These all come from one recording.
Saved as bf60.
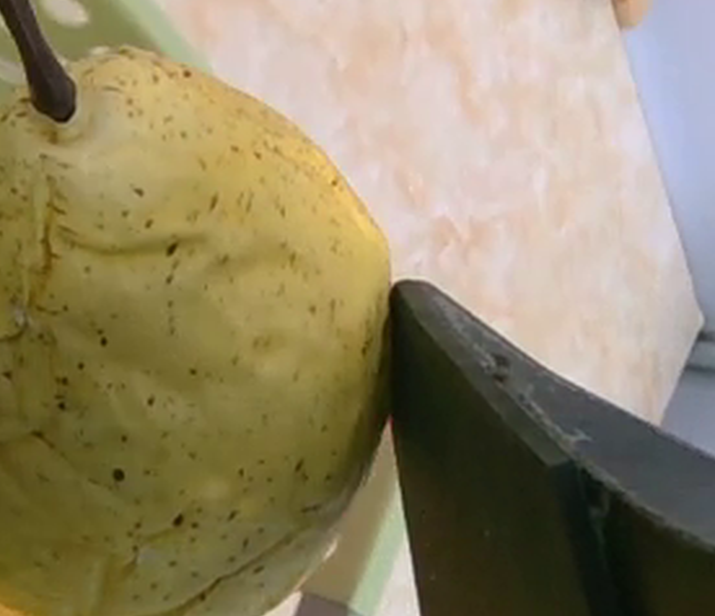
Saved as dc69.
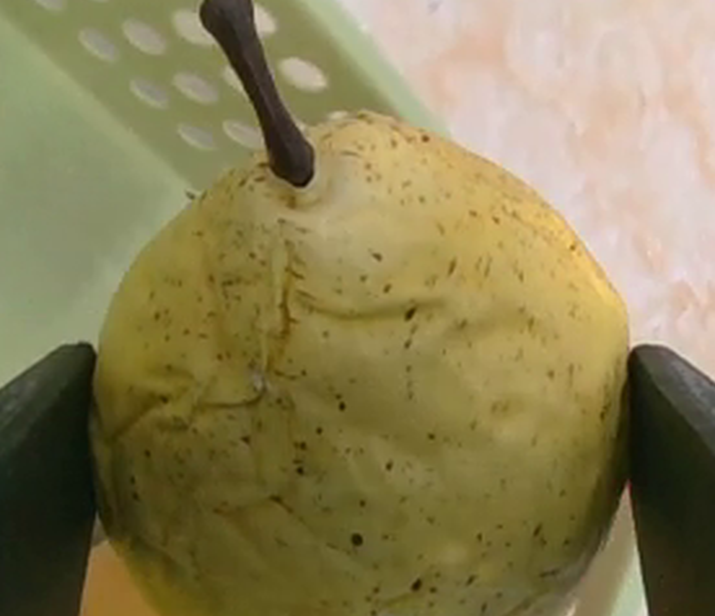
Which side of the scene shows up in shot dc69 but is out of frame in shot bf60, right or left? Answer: Left.
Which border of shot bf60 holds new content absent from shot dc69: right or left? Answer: Right.
